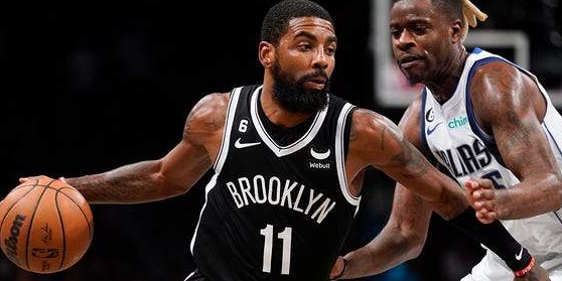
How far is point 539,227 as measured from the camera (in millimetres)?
8288

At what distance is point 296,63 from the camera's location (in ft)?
25.8

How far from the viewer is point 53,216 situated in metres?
8.14

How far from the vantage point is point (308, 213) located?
25.6ft

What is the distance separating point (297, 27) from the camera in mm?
7876

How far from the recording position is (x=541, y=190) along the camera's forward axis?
7.34 m

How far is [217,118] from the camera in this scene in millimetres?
8166

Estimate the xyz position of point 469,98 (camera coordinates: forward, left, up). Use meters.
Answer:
(8.13, -0.84, 0.19)

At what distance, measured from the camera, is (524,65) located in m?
15.7

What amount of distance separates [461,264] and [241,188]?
1195 centimetres

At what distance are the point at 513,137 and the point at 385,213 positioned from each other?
13.6 metres

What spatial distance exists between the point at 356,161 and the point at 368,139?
14 cm

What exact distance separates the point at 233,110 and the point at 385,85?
7.90m

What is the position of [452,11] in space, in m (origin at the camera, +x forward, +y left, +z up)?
(8.56, -0.80, 0.60)

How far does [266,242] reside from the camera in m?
7.78

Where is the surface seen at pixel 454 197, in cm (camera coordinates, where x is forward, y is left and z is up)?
(802, -76, -25)

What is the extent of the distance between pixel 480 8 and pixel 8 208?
867 cm

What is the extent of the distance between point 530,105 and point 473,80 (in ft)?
1.27
